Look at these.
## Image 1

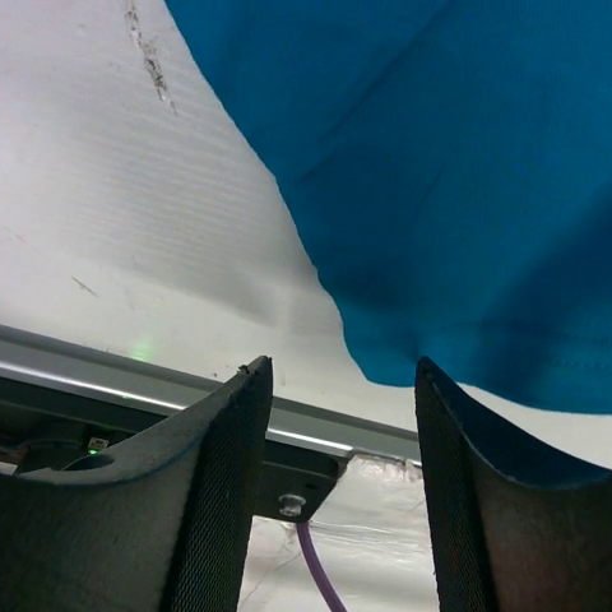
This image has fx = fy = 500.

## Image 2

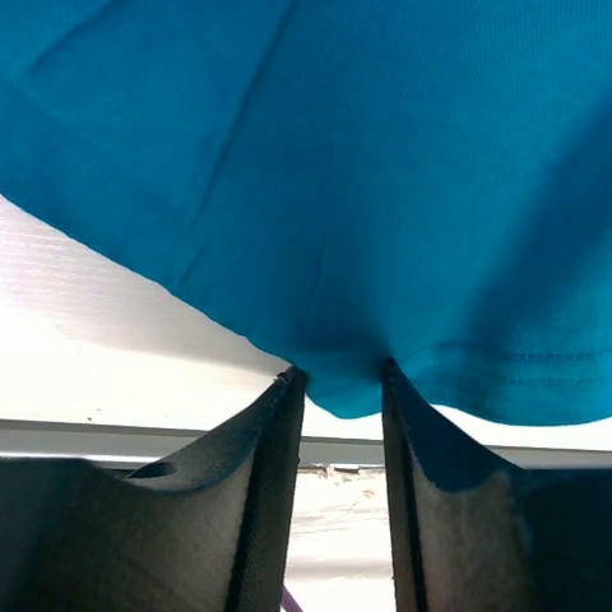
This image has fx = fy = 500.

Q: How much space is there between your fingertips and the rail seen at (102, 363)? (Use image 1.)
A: 9.9cm
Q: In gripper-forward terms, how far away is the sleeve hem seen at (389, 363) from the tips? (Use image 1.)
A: 1.5cm
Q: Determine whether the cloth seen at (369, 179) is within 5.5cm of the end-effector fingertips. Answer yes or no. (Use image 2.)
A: no
